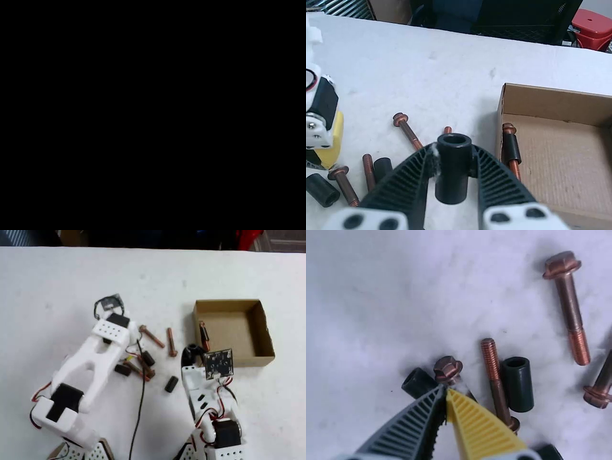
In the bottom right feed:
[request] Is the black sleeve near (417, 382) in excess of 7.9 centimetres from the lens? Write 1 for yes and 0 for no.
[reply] 1
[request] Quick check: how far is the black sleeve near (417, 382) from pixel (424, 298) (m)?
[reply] roughly 0.053 metres
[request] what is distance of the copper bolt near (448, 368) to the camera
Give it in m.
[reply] roughly 0.134 metres
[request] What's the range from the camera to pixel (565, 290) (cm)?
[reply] roughly 12.5 centimetres
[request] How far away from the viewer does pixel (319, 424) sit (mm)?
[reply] roughly 161 millimetres
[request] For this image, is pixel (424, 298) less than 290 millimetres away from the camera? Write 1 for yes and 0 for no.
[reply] 1
